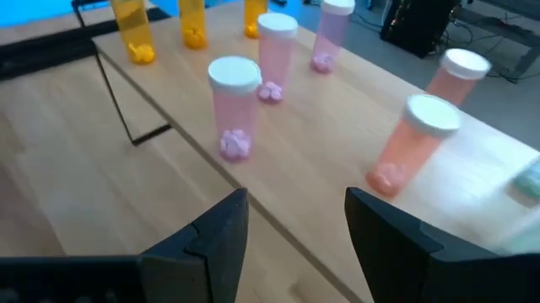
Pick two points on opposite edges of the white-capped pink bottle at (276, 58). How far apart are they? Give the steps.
Physical size ≈ 2.3 cm
Edge pixels: (259, 58), (291, 58)
Size in pixels = 291 - 259 = 32 px
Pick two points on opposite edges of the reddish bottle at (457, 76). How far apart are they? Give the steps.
Physical size ≈ 2.4 cm
Edge pixels: (440, 67), (474, 85)
Size in pixels = √((474 - 440)² + (85 - 67)²) = 38 px
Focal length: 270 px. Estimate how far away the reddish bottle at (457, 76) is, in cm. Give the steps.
Depth = focal length × physical size / size in pixels = 270 × 2.4 / 38 = 17.1 cm
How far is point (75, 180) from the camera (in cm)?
31.9
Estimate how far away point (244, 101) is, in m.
0.142
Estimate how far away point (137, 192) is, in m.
0.318
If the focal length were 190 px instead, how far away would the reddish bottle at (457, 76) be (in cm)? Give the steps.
Depth = focal length × physical size / size in pixels = 190 × 2.4 / 38 = 12.0 cm
